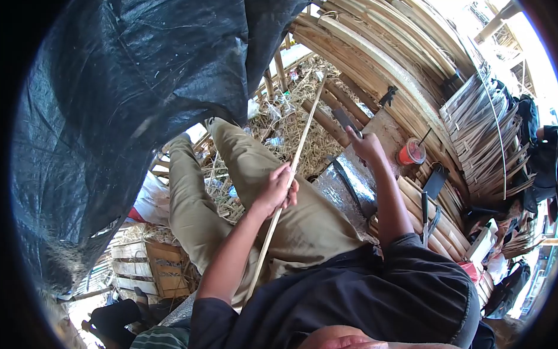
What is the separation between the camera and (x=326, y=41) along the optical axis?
56.2cm

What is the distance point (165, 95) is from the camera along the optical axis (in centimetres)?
39.9

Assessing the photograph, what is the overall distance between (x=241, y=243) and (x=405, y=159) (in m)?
0.595

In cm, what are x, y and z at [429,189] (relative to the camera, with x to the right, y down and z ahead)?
(54.4, 5.7, 49.7)

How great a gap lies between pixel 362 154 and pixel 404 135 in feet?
1.245

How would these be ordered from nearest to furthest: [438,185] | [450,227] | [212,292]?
[212,292] → [450,227] → [438,185]

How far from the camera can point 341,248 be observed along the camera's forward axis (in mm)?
393

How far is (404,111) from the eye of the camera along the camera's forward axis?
21.61 inches

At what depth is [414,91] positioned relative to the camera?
45.6cm

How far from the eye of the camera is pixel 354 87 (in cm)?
66.5

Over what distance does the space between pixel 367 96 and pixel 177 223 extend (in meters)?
0.841

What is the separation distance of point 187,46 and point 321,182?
551mm

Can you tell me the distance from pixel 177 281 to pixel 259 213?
1005 millimetres

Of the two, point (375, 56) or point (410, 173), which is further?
point (410, 173)

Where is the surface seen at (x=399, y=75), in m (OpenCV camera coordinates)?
(0.411, -0.345, 0.462)

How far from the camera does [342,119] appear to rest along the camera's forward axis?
493 millimetres

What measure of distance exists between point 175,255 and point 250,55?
1173mm

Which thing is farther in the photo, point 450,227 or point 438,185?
point 438,185

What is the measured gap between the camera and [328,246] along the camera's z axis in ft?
1.284

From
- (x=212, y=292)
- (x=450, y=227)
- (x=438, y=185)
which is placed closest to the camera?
(x=212, y=292)

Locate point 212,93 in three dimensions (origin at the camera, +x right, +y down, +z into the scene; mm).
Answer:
(-204, -241, 489)

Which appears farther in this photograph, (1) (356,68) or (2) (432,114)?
(1) (356,68)

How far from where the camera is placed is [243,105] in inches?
22.15
